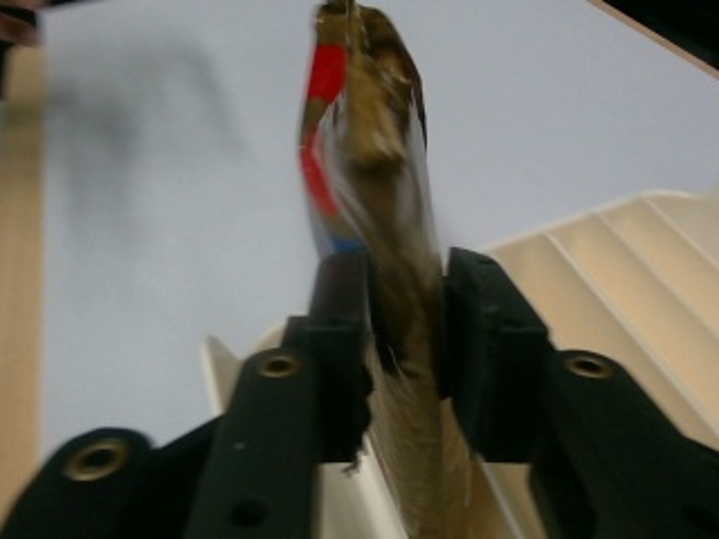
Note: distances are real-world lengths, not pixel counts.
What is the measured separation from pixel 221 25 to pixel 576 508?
1.755 feet

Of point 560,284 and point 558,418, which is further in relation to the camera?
point 560,284

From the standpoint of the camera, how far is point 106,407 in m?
0.24

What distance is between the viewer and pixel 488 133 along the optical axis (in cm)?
35.5

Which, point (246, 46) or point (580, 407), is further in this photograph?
point (246, 46)

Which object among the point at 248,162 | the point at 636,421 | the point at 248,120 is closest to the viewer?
the point at 636,421

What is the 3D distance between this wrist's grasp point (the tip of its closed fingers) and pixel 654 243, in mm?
153

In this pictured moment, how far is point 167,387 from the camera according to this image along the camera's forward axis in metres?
0.25

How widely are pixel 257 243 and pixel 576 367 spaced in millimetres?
254

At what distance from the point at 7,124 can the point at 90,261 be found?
0.793 ft

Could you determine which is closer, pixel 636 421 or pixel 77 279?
pixel 636 421

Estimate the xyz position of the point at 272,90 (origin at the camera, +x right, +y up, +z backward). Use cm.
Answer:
(-7.3, 15.0, -40.9)

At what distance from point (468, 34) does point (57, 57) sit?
0.40m

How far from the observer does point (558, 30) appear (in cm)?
43.4

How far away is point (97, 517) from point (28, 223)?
1.247ft

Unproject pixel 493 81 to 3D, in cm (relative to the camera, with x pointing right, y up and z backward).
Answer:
(10.8, 15.1, -39.3)

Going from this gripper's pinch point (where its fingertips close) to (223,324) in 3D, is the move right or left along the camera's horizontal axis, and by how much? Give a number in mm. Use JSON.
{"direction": "left", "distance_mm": 83}

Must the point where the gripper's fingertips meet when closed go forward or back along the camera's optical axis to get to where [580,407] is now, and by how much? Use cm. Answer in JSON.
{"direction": "back", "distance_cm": 5.1}

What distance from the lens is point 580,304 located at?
0.636 feet

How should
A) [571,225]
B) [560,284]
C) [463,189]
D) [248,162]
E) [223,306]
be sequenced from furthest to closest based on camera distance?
[248,162], [463,189], [223,306], [571,225], [560,284]

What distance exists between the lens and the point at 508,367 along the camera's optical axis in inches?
2.88

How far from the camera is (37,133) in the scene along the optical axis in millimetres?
425

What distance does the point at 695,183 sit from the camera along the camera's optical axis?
309 millimetres

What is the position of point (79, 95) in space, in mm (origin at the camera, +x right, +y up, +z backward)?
(-249, 155, -430)

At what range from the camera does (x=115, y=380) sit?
254mm

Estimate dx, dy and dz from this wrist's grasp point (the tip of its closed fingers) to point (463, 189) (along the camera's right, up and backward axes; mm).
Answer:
(60, 59, -209)

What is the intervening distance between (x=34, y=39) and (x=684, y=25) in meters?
1.62
